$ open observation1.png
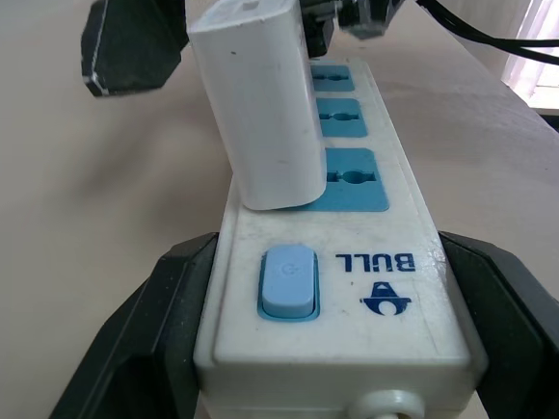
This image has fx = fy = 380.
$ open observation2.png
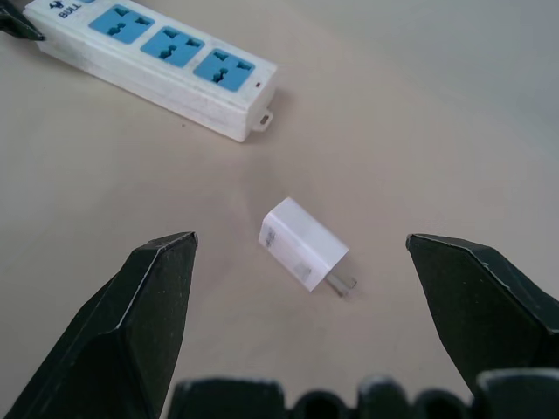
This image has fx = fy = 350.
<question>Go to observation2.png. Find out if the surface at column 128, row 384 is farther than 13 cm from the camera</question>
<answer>no</answer>
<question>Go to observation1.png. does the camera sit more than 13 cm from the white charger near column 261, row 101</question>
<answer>no</answer>
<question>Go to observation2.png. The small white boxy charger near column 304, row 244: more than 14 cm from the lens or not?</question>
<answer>yes</answer>
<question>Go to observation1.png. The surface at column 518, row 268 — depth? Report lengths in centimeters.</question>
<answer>The depth is 7.3 cm.</answer>
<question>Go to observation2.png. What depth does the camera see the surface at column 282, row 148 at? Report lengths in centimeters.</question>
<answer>Depth: 25.5 cm.</answer>
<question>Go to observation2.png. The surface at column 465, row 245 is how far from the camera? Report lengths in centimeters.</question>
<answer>It's roughly 7.8 cm from the lens.</answer>
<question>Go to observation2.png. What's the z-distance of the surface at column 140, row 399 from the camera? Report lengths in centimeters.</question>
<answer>I'd estimate 6.3 cm.</answer>
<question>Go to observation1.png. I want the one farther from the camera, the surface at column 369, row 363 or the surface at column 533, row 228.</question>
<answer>The surface at column 533, row 228 sits farther back.</answer>
